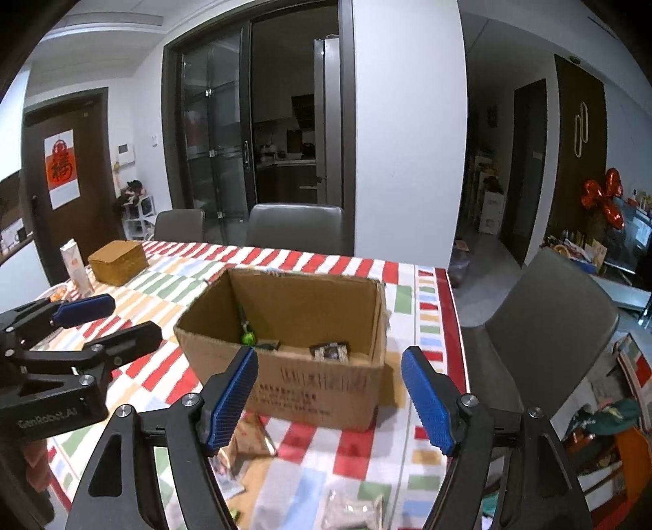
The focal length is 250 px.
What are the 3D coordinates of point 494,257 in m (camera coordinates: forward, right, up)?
(2.365, 1.839, 0.257)

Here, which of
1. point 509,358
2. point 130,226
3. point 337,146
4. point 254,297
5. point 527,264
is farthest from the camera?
point 527,264

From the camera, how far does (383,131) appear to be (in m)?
1.131

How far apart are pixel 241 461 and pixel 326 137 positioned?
1651 mm

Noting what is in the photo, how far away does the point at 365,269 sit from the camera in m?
0.656

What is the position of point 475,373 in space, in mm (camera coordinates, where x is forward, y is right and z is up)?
(613, 429, -272)

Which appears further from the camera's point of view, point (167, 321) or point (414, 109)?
point (414, 109)

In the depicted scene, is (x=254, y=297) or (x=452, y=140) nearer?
(x=254, y=297)

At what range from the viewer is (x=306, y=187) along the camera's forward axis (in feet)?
11.255

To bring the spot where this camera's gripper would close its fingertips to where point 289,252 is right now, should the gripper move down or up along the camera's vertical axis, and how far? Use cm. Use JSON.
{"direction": "up", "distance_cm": 12.2}

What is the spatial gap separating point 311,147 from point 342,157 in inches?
97.04

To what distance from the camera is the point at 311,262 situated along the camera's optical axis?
0.698 meters

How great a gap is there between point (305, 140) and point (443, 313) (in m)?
3.657

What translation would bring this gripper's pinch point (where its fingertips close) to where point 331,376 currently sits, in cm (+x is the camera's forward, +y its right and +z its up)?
(9.0, 0.1, -5.1)

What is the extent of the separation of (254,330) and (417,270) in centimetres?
45.1

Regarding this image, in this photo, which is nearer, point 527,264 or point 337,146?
point 337,146

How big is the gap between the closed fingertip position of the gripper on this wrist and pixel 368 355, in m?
0.283

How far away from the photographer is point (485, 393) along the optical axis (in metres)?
0.552

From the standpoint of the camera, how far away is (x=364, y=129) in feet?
3.783

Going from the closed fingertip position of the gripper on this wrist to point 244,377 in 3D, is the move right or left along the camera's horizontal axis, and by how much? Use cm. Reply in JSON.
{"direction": "left", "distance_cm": 3.7}

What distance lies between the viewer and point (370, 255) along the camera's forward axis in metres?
1.531

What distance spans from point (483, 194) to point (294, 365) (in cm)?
369.5

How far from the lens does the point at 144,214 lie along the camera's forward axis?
1.761 metres

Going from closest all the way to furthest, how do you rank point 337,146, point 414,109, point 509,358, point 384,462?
point 384,462, point 509,358, point 414,109, point 337,146

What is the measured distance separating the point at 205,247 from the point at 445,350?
0.809 m

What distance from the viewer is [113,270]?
0.578 meters

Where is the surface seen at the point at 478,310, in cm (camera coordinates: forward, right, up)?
(162.6, 110.2, -21.6)
